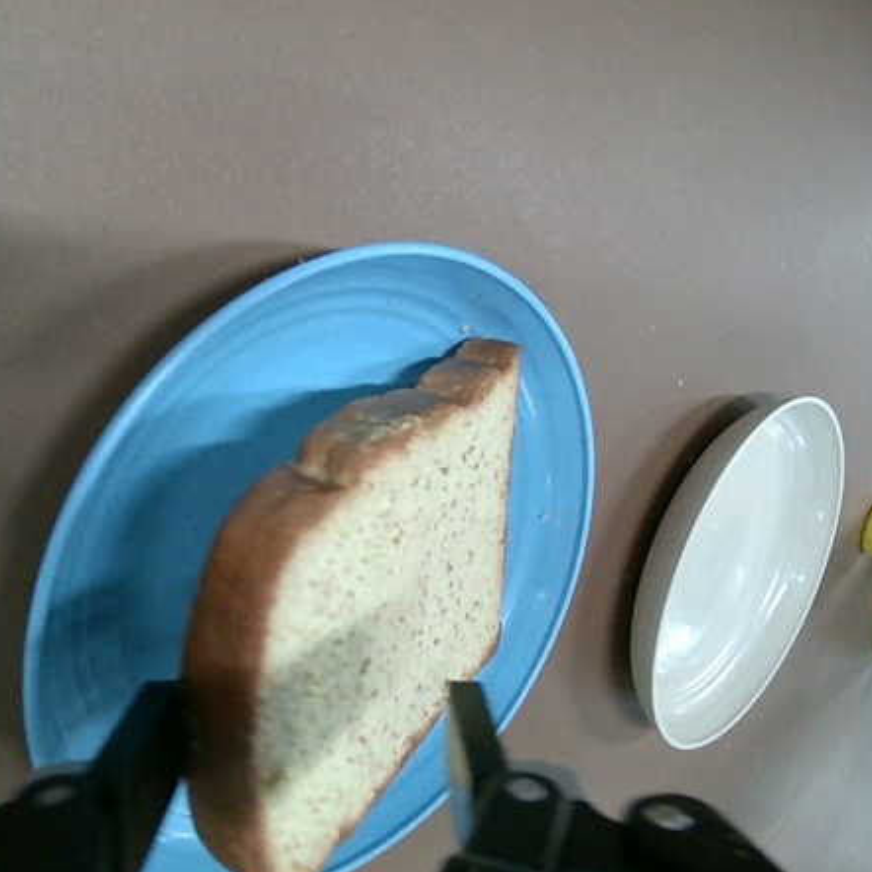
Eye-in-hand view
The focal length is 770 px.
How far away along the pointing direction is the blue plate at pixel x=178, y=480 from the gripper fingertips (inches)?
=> 1.1 in from the fingertips.
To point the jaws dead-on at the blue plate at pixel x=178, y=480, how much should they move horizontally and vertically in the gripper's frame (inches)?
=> Move 1.4 in to the left and 1.9 in up.
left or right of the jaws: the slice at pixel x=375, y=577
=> From what I can see, right.
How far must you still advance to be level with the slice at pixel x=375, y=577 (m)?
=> Roughly 0.015 m.
